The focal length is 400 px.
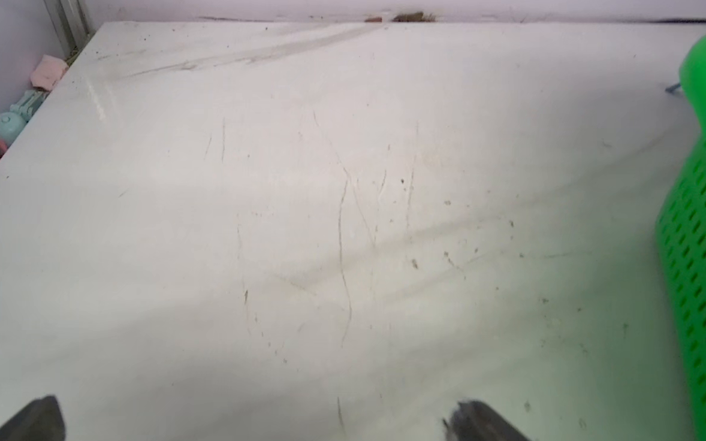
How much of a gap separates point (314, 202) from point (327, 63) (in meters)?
0.163

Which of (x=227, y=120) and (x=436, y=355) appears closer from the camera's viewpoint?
(x=436, y=355)

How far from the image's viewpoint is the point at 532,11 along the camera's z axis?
43.5 centimetres

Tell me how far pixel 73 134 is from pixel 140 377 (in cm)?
20.3

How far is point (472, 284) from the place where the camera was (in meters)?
0.235

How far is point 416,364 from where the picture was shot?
204 mm

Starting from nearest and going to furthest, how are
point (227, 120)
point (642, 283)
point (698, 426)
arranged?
point (698, 426) → point (642, 283) → point (227, 120)

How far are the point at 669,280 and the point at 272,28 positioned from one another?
0.353 m

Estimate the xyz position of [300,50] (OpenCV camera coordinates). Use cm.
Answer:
(-5.2, -15.4, 37.7)

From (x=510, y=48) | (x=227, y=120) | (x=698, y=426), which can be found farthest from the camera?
(x=510, y=48)

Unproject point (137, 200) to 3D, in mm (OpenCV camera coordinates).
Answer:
(-142, -12, 242)

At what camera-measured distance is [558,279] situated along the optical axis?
0.245 meters

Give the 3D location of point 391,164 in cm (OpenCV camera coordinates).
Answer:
(2.3, -3.7, 28.8)

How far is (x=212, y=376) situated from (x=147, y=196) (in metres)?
0.125

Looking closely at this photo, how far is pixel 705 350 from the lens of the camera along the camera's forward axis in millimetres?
206

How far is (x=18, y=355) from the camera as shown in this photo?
0.572 feet

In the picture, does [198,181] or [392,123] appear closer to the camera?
[198,181]

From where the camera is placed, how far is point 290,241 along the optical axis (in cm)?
23.7

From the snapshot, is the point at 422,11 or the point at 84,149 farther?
the point at 422,11

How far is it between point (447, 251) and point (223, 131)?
0.176 meters

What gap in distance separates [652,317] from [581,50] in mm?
256

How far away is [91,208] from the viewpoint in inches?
9.24

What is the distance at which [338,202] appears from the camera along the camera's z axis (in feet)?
0.853
